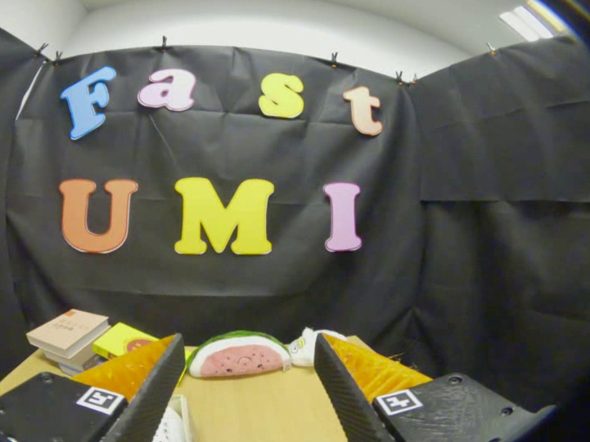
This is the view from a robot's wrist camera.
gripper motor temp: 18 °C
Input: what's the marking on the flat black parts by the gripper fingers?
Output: Each one has a square black-and-white fiducial-style tag.
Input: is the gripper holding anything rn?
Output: No, the fingers are open with nothing between them.
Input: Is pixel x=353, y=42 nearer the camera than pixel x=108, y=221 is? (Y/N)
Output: N
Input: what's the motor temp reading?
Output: The gripper motor temp reads 18 °C.
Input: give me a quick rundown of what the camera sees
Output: A light wooden table sits in front of a black cloth backdrop with colorful letters on it. Books or boxes, a yellow item, a watermelon-slice plush and a white plush-looking item are toward the back of the table. The two gripper fingers are in the foreground.
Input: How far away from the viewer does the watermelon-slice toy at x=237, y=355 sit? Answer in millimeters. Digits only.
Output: 617
